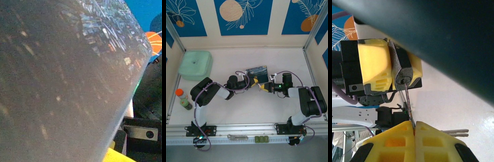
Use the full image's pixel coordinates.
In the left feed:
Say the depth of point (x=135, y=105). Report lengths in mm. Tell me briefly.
The scene depth at point (x=135, y=105) is 264 mm.

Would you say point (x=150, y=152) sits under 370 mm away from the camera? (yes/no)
Yes

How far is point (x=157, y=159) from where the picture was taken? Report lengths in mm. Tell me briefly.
The scene depth at point (x=157, y=159) is 193 mm.

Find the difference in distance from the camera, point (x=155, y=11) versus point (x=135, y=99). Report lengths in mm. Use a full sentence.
Measured from the camera, point (x=155, y=11) sits behind point (x=135, y=99) by 326 mm.

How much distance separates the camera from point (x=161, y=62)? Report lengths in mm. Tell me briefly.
The camera is separated from point (x=161, y=62) by 257 mm.

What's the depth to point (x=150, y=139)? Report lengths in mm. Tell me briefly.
The distance from the camera to point (x=150, y=139) is 196 mm.

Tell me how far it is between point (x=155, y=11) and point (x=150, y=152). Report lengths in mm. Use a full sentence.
The segment joining point (x=155, y=11) and point (x=150, y=152) has a length of 472 mm.

